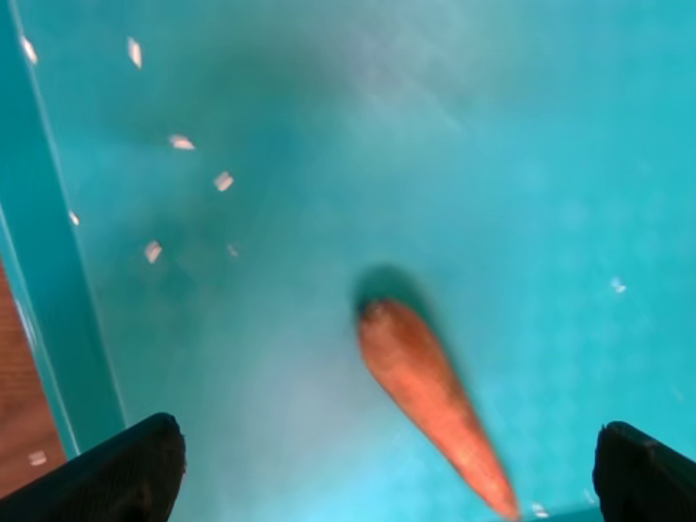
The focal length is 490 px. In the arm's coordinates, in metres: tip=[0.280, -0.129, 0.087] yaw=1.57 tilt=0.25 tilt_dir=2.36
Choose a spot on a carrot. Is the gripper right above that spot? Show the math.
Carrot: at (405, 357)
Spot straight below the gripper: (345, 291)
Error right in the picture: about 0.020 m
Error up in the picture: about -0.021 m
Picture right, in the arm's axes = (cos(yaw), sin(yaw)) = (cos(1.57), sin(1.57)) = (0.001, 1.000)
Picture up, in the arm's axes = (-sin(yaw), cos(yaw)) = (-1.000, 0.001)
Move = error right * picture right + error up * picture up = 0.020 * (0.001, 1.000) + (-0.021) * (-1.000, 0.001) = (0.021, 0.020) m
New position = tip + move = (0.280, -0.129) + (0.021, 0.020) = (0.301, -0.109) m
Distance to move = sqrt(0.021^2 + 0.020^2) = 0.029 m
Lined up (within 0.02 m)? 0.029 >= 0.02, so no
